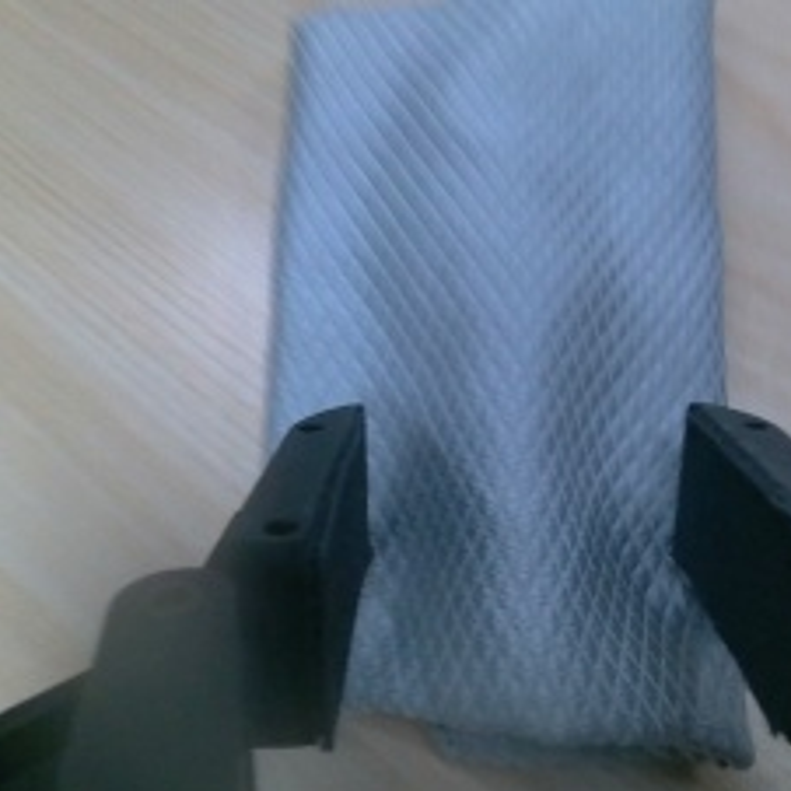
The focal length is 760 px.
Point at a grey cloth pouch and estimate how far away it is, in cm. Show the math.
Location: (502, 229)
Endpoints: (269, 401), (723, 376)
Apparent size = sqrt((723 - 269)^2 + (401 - 376)^2) = 455 px
True size: about 7.5 cm
Distance = focal length * true size / apparent size = 760 * 7.5 / 455 = 12.5 cm
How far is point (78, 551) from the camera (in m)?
0.120
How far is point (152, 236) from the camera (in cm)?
13.9
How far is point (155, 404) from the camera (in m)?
0.127
